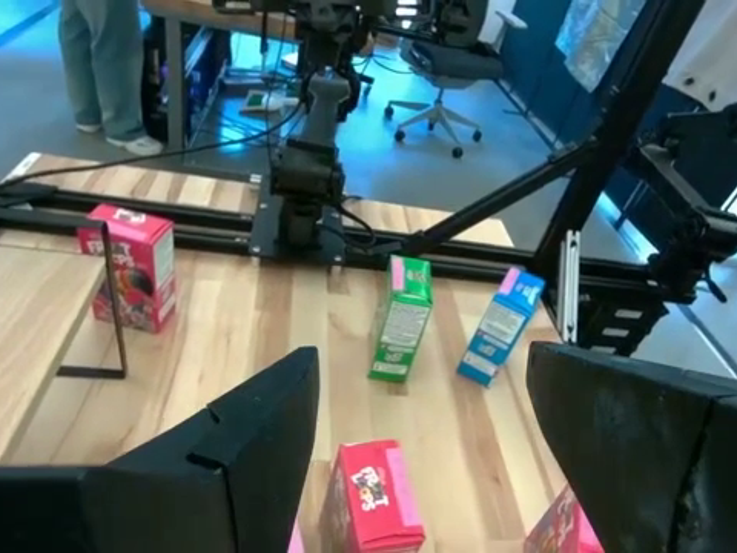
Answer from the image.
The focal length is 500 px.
Operator: Which way is the red cereal box at (558, 529) from the fingertips, left or right, and how far?
Options: left by 12.8 cm | right by 12.8 cm
Robot: right by 12.8 cm
Operator: remaining end effector advance to the blue box at (513, 306)?
Options: 38.5 cm | 17.7 cm | 8.2 cm | 83.6 cm
Robot: 38.5 cm
Operator: Check the wrist cam and decide if the hand goes up or down to aim at the red cereal box at (558, 529).
Options: up | down
Robot: down
Operator: Tell me the along-axis distance from the gripper's tips to the red cereal box at (558, 529).
Options: 19.6 cm | 10.7 cm
Robot: 19.6 cm
Operator: In this picture, the blue box at (513, 306) is left of the gripper or right?
Options: right | left
Robot: right
Operator: So how far away from us is the green cereal box at (404, 312) in this picture?
Options: 49.3 cm | 99.0 cm
Robot: 49.3 cm
